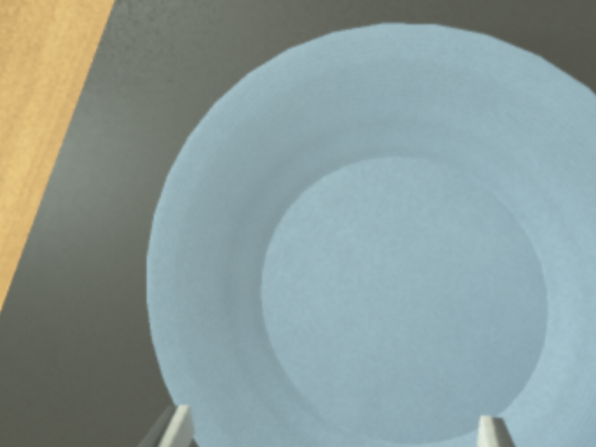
the plate at <422, 294> along-axis offset from the jaw tips - 67mm.
TCP delta to point <35, 41> - 129mm left, 60mm up, 134mm forward.
point <418, 336> fingertip range - 71mm.
fingertip aim correction toward point <362, 224> - 2mm right, 9mm up.
end effector approach distance point <362, 224> - 79mm.
left or right from the jaws to the plate at <422, 294> - Right.
